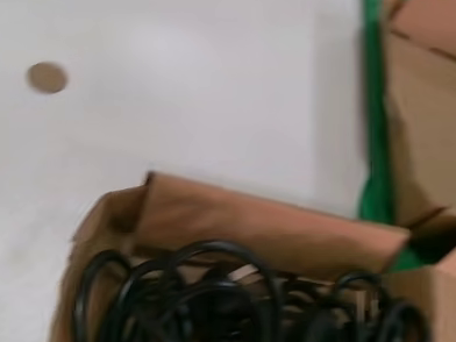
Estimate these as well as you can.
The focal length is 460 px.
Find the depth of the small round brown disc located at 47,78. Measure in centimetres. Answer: The camera is 31.9 centimetres from the small round brown disc located at 47,78.
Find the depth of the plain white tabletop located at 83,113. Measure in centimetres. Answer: The camera is 31.8 centimetres from the plain white tabletop located at 83,113.
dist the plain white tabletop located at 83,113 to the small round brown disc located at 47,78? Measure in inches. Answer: I'd say 1.4 inches.
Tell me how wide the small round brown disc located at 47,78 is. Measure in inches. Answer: 1.1 inches
